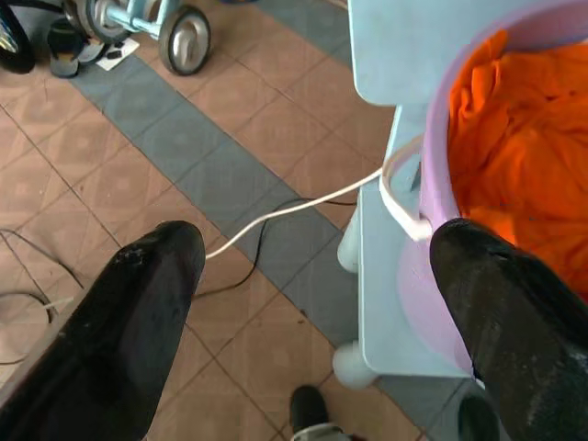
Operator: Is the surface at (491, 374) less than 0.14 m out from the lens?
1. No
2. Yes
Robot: 2
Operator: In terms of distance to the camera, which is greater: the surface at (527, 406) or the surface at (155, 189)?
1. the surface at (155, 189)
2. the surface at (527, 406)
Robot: 1
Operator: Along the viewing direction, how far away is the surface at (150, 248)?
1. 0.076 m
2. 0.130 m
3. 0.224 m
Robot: 1
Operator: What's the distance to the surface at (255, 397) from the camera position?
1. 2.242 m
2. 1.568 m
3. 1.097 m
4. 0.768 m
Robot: 4
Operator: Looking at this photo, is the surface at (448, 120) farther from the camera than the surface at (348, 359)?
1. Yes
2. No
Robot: 2
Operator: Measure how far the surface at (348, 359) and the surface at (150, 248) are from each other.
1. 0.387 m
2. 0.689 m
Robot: 2
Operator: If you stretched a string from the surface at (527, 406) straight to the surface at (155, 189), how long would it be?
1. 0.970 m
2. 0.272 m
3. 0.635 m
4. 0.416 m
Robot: 1
